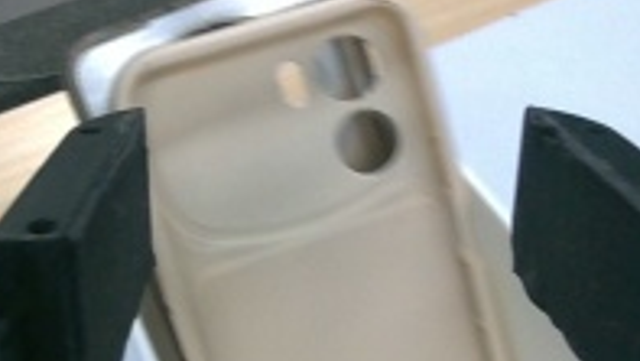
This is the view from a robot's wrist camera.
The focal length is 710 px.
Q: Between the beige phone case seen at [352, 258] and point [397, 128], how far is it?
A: ~37 millimeters
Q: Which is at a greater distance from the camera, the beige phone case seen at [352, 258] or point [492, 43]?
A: point [492, 43]
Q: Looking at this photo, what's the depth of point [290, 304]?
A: ~192 millimeters
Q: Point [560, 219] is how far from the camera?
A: ~94 millimeters
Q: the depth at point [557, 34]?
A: ~381 millimeters
